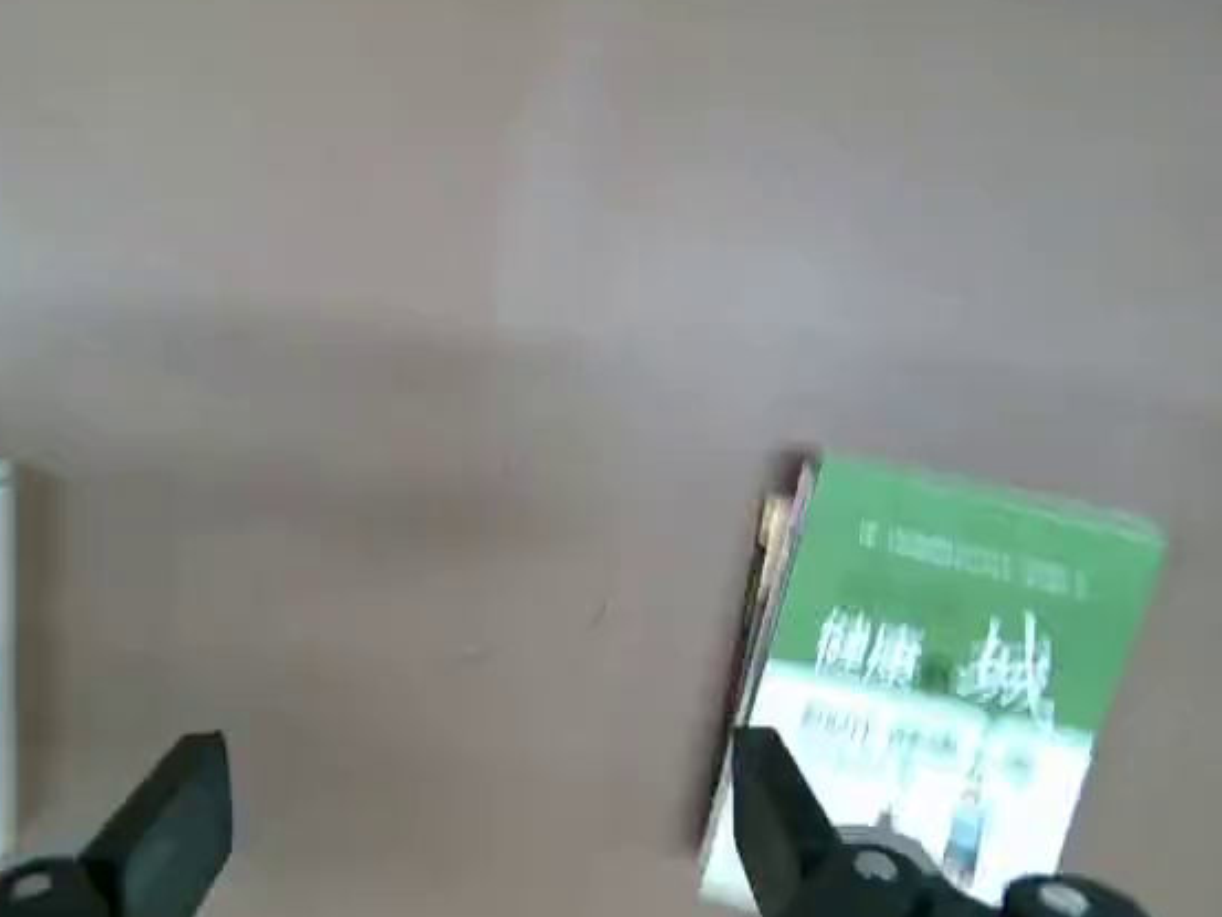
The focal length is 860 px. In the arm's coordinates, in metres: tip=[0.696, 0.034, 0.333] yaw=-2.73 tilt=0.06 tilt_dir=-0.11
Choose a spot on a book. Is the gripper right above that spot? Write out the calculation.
Book: pixel (946, 628)
Where the gripper would land: (554, 482)
Offset right in the image ≈ 0.199 m
Offset up in the image ≈ -0.068 m
Image right, in the arm's axes = (cos(yaw), sin(yaw)) = (cos(-2.73), sin(-2.73)) = (-0.916, -0.400)
Image up, in the arm's axes = (-sin(yaw), cos(yaw)) = (0.400, -0.916)
Move = offset right * image right + offset up * image up = 0.199 * (-0.916, -0.400) + (-0.068) * (0.400, -0.916) = (-0.209, -0.017) m
Goal = tip + move = (0.696, 0.034) + (-0.209, -0.017) = (0.487, 0.017) m
Length of the move = sqrt((-0.209)^2 + (-0.017)^2) = 0.210 m
Lined up (within 0.02 m)? 0.210 >= 0.02, so no
